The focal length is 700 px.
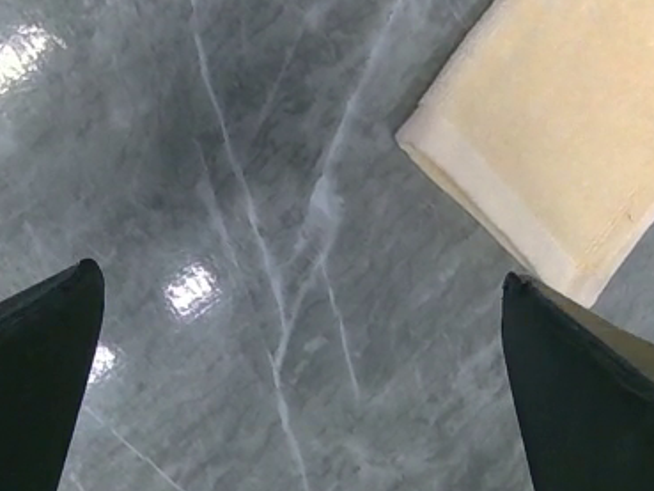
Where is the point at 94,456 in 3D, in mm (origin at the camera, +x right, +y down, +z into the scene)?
(-83, 75, 253)

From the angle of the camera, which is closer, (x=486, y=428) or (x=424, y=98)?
(x=424, y=98)

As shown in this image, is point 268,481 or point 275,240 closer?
point 275,240

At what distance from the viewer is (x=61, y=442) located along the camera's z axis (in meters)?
0.13

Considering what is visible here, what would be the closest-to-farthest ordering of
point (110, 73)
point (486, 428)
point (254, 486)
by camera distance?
point (110, 73)
point (254, 486)
point (486, 428)

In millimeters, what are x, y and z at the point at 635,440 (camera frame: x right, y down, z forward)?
(38, 24, 87)

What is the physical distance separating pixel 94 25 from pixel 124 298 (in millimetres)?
93

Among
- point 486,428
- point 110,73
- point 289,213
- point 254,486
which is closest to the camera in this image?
point 110,73

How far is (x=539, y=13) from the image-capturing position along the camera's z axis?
26.0 cm

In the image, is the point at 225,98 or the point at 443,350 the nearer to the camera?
the point at 225,98

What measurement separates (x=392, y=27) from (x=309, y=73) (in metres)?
0.04

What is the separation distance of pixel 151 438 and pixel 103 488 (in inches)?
0.96

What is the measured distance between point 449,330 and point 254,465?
94mm

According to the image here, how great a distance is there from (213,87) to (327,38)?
4.5 cm

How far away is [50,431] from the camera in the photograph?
0.410 ft

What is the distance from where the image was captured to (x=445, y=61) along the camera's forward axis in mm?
261

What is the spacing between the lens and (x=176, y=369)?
25.5cm

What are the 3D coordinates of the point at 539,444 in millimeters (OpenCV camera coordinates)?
(38, 35, 126)

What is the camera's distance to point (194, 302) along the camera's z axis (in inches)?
9.90

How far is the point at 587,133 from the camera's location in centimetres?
27.9

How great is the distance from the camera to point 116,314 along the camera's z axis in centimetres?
24.4

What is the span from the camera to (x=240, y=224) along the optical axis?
0.820ft

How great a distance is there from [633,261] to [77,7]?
0.823 ft
